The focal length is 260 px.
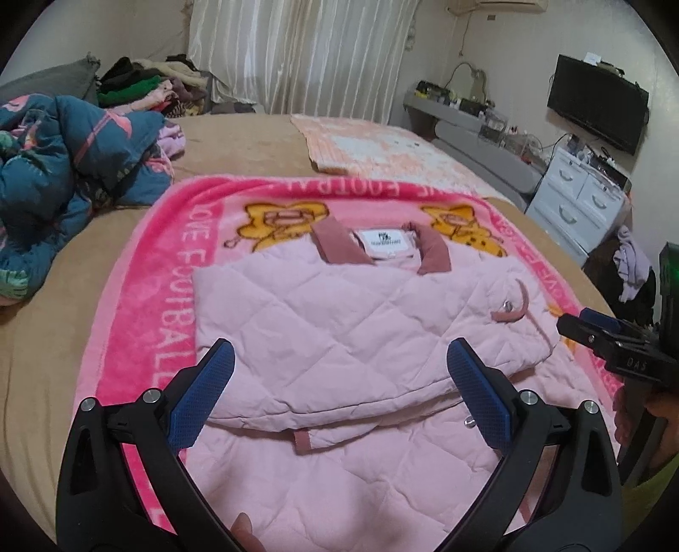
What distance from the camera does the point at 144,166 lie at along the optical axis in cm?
49.7

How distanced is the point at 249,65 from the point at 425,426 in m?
2.710

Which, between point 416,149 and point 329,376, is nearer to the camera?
point 329,376

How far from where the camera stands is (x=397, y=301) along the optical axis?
27.1 cm

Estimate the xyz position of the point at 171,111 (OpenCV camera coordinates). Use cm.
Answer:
(-112.9, -106.5, 124.4)

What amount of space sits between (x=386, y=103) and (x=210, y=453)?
296.2 cm

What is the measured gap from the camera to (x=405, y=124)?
258.9 cm

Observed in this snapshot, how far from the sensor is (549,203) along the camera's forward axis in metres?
1.166

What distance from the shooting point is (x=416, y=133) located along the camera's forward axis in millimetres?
2568

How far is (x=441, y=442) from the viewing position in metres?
0.201

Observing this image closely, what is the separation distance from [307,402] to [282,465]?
65mm

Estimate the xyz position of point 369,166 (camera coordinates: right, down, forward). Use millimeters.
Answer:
(96, -333, 788)

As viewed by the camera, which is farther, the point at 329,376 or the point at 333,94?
the point at 333,94

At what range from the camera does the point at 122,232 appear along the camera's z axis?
0.398m

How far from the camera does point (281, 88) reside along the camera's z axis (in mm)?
1950

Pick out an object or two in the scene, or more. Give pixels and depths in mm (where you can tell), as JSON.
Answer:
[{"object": "peach patterned mat", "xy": [382, 149], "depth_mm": 991}, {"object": "wall TV", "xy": [599, 102]}, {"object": "bright pink blanket", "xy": [140, 297], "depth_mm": 298}, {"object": "pale pink quilted jacket", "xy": [340, 323], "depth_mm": 240}, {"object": "crumpled blue floral quilt", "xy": [64, 161]}]

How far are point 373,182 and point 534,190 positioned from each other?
138.4 centimetres
